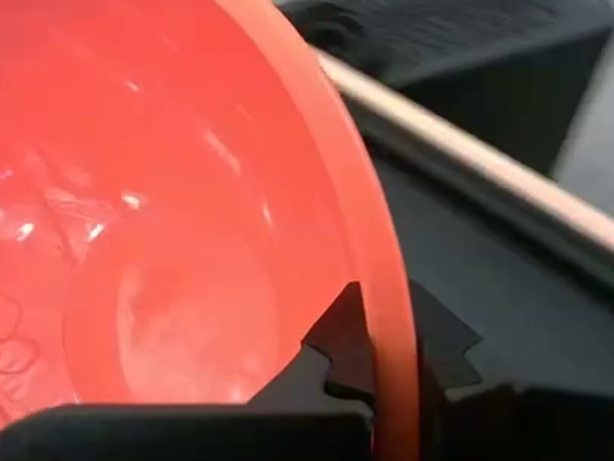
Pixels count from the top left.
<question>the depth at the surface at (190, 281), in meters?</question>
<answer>0.150 m.</answer>
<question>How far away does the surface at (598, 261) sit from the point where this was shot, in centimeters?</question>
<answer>21.2 cm.</answer>
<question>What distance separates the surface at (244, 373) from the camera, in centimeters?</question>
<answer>14.1 cm.</answer>
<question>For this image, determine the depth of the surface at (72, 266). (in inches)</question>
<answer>6.4 in.</answer>
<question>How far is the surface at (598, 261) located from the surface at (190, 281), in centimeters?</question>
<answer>17.5 cm.</answer>
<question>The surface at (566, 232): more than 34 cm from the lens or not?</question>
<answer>No.</answer>
